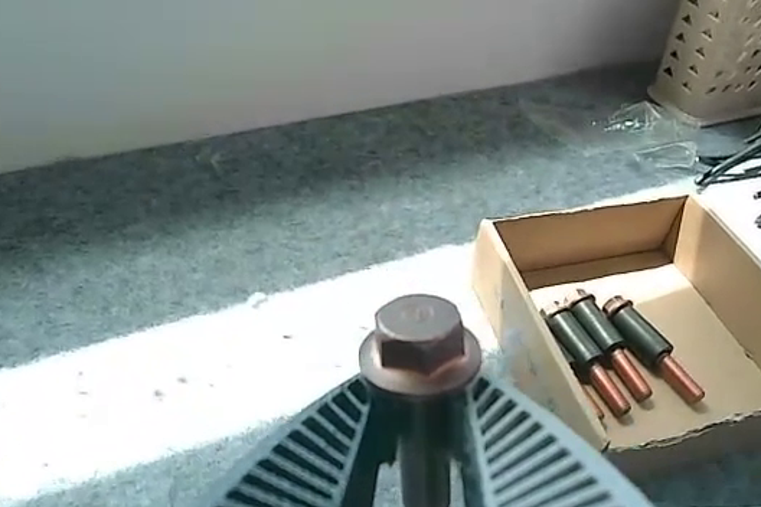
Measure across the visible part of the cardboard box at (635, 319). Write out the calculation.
Actual size ≈ 16.9 cm
Endpoints: (538, 213), (751, 446)
Apparent size = √((751 - 538)² + (446 - 213)²) = 316 px
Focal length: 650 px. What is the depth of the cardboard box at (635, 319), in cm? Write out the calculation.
Distance from the camera = focal length · actual size / apparent size = 650 · 16.9 / 316 = 34.8 cm
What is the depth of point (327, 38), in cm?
48.5
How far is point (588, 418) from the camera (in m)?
0.29
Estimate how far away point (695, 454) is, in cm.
31.7
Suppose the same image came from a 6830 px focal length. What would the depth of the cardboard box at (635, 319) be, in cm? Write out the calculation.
Distance from the camera = focal length · actual size / apparent size = 6830 · 16.9 / 316 = 365.3 cm
